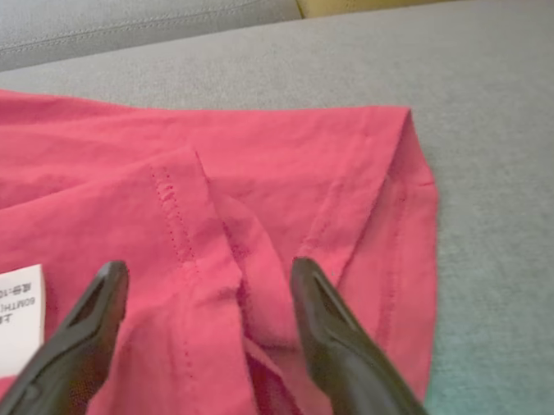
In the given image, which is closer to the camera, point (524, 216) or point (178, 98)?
point (524, 216)

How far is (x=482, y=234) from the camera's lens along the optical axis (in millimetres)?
162

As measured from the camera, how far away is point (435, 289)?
0.14m

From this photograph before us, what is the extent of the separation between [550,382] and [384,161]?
0.09 metres

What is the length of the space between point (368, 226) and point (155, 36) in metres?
0.40

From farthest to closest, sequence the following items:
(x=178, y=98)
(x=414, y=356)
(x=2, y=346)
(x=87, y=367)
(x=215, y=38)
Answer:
(x=215, y=38) > (x=178, y=98) > (x=414, y=356) > (x=2, y=346) > (x=87, y=367)

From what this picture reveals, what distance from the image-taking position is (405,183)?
172mm

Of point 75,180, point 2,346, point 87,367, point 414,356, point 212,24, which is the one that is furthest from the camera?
point 212,24

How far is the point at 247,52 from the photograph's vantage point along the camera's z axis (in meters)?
0.28

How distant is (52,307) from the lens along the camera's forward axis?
0.11 meters

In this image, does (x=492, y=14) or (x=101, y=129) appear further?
(x=492, y=14)

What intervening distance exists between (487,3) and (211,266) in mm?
330

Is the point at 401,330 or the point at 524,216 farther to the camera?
the point at 524,216

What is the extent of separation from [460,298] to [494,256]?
2.3 centimetres

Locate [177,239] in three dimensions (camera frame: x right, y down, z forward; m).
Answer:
(-0.033, 0.010, 0.130)

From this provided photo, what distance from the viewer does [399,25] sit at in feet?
1.00

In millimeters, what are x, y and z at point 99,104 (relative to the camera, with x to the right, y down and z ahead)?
(-87, -51, 192)

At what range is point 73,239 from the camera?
0.406 ft

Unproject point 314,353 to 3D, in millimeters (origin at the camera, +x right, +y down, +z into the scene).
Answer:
(8, 30, 85)

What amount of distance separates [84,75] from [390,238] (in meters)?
0.23

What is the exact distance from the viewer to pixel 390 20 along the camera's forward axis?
31.4 cm

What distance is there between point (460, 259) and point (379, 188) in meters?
0.04

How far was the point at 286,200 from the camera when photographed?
0.15m
